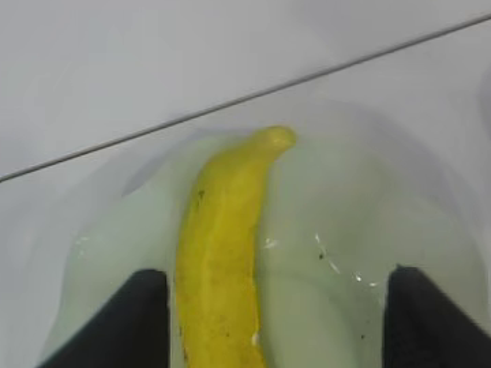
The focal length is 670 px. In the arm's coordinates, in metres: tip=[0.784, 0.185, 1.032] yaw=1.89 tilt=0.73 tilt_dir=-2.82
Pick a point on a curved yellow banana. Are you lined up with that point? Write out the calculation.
Curved yellow banana: at (216, 292)
Going straight down, the gripper lands at: (272, 366)
Error right in the image ≈ -0.027 m
Error up in the image ≈ 0.032 m
Image right, in the arm's axes = (cos(yaw), sin(yaw)) = (cos(1.89), sin(1.89)) = (-0.314, 0.949)
Image up, in the arm's axes = (-sin(yaw), cos(yaw)) = (-0.949, -0.314)
Move = error right × image right + error up × image up = -0.027 × (-0.314, 0.949) + 0.032 × (-0.949, -0.314) = (-0.022, -0.036) m
Goal = tip + move = (0.784, 0.185) + (-0.022, -0.036) = (0.762, 0.149) m
Length of the move = √((-0.022)² + (-0.036)²) = 0.042 m
Lined up (within 0.02 m)? 0.042 ≥ 0.02, so no
